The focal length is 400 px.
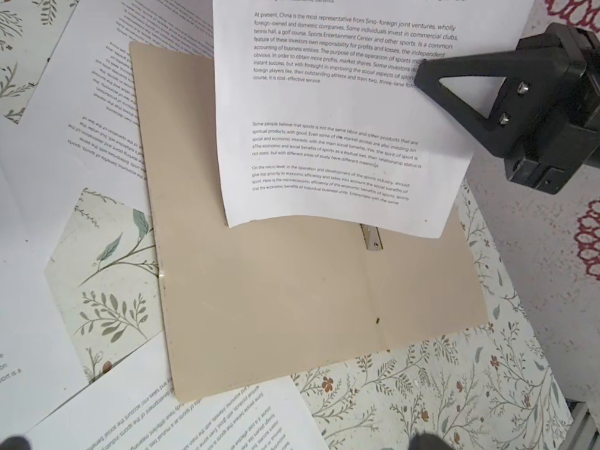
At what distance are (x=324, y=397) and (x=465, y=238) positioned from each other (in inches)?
14.74

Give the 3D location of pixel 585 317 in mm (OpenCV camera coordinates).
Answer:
(434, 136, 709)

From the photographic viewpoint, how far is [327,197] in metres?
0.378

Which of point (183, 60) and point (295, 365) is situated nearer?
point (295, 365)

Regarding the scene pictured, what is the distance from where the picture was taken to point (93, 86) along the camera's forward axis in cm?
31.8

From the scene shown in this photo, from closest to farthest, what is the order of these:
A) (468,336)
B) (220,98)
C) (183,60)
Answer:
1. (220,98)
2. (183,60)
3. (468,336)

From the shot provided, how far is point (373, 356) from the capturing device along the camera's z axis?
1.444ft

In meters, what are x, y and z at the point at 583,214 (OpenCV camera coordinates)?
(0.414, -0.014, 0.685)

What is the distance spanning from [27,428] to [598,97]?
0.376 m

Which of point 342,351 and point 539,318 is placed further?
point 539,318

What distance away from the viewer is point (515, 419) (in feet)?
1.920

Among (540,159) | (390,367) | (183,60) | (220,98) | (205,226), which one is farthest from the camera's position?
(390,367)

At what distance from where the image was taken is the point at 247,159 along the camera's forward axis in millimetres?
357

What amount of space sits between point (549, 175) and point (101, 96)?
1.094 feet

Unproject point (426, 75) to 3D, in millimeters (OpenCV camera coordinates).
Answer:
(85, -98, 300)

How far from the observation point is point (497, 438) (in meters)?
0.543

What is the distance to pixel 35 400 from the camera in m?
0.224

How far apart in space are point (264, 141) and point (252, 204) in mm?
60

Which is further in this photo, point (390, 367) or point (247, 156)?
point (390, 367)

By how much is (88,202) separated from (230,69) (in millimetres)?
149

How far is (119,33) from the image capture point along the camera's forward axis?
0.352 meters

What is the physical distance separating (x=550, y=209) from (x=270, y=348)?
0.561m

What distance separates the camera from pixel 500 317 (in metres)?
0.646
